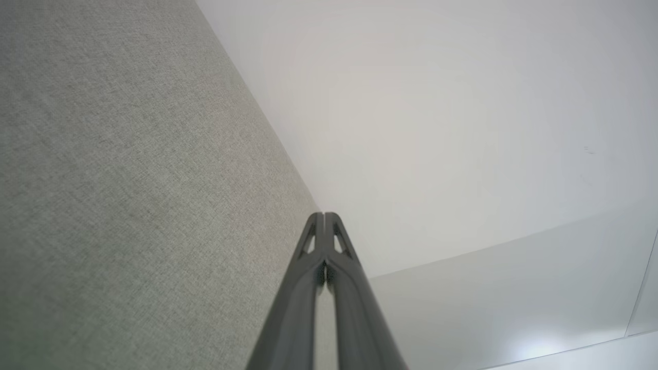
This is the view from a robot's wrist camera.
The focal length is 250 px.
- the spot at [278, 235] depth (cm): 30.6
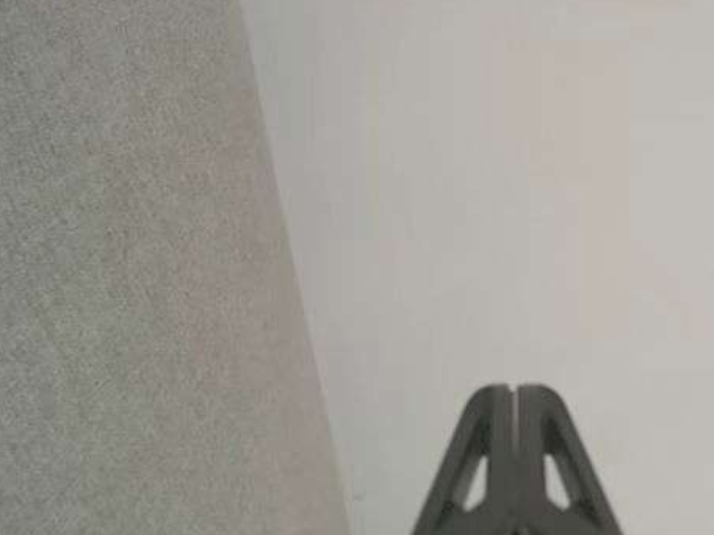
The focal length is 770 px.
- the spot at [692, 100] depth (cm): 52.1
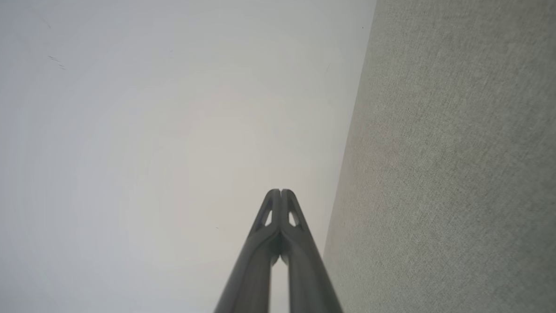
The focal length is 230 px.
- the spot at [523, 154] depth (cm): 11.6
